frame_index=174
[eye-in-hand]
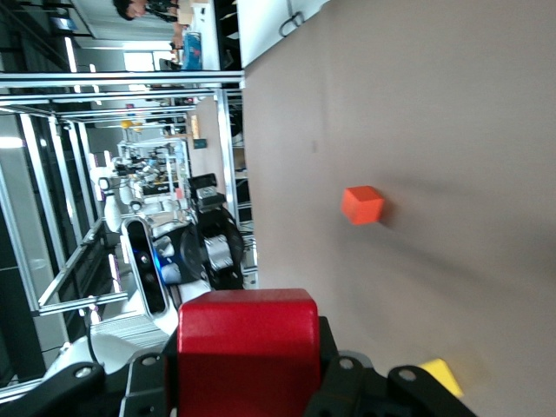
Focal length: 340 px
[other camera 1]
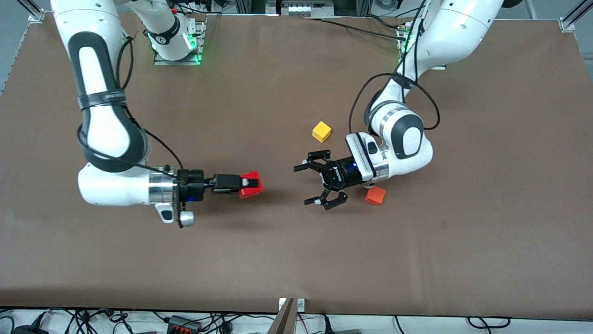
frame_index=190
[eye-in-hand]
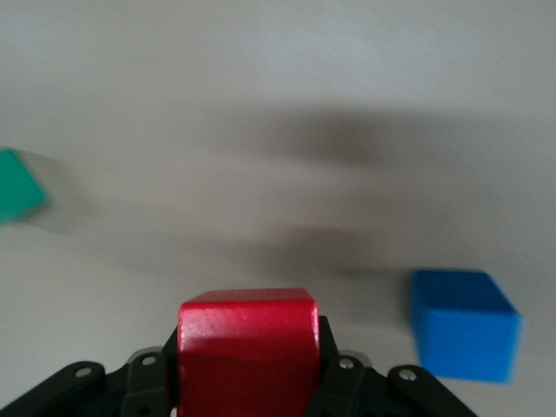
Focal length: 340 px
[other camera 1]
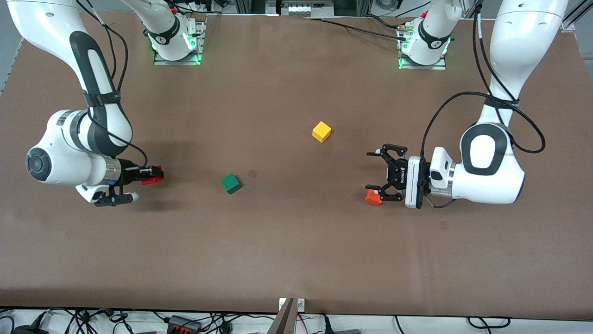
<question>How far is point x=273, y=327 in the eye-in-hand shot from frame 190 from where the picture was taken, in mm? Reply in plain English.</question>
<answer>It's roughly 121 millimeters from the lens.</answer>
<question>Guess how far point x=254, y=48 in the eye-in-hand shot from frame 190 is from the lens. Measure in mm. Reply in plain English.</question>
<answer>It's about 211 millimeters away.</answer>
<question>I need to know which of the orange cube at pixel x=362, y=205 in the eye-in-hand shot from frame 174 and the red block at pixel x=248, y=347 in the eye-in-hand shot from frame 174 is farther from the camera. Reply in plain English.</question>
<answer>Farther: the orange cube</answer>
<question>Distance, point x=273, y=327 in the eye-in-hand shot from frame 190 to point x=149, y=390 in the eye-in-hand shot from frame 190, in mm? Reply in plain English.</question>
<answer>Approximately 44 millimeters.</answer>
